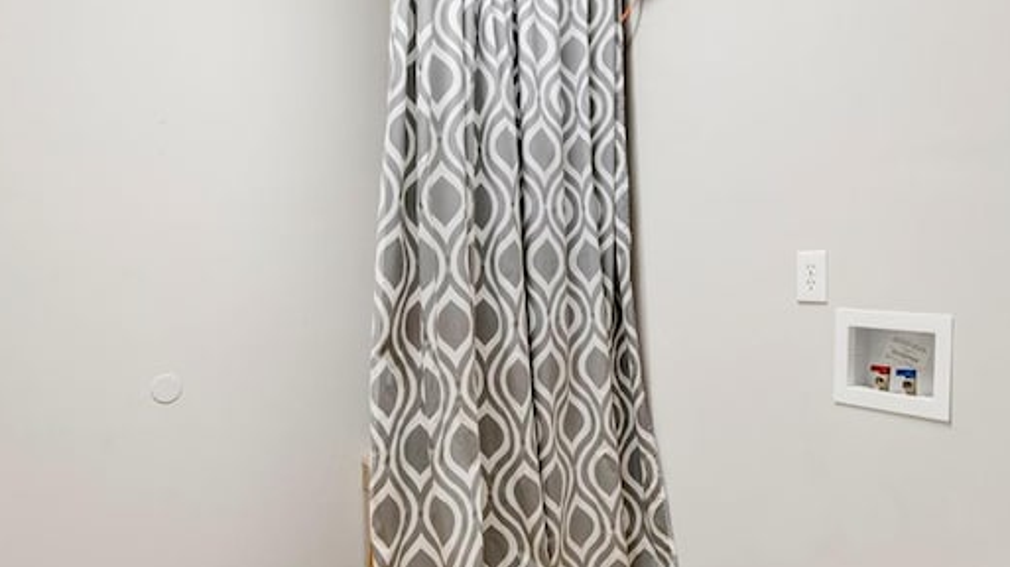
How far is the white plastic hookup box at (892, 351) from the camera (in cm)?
131.2
